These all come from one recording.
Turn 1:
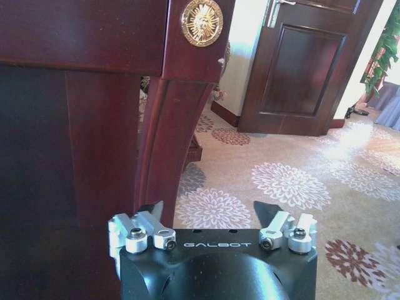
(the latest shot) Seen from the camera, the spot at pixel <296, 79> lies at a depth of one hundred eighty-five centimetres.
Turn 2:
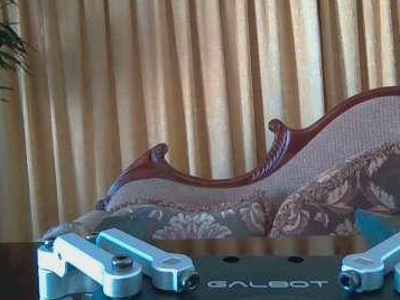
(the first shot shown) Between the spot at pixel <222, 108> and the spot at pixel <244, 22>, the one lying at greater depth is the spot at pixel <222, 108>.
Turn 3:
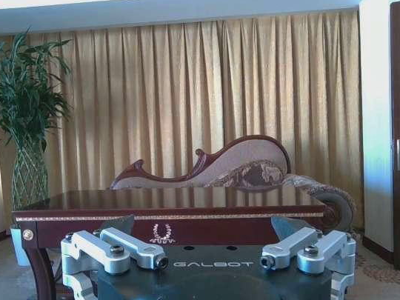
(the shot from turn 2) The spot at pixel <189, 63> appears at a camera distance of two hundred fifty-seven centimetres.
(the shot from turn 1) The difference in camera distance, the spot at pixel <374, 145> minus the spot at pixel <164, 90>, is one hundred eighty-eight centimetres.
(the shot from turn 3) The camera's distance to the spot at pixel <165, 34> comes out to three hundred twenty centimetres.
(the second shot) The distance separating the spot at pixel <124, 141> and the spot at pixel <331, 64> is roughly one hundred thirty-three centimetres.
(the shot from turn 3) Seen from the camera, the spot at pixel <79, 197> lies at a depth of one hundred thirty-three centimetres.
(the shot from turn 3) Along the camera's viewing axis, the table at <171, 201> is one hundred nineteen centimetres out.
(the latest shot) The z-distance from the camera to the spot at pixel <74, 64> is three hundred twenty-five centimetres.
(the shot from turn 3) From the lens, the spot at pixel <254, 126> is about three hundred twenty-two centimetres away.
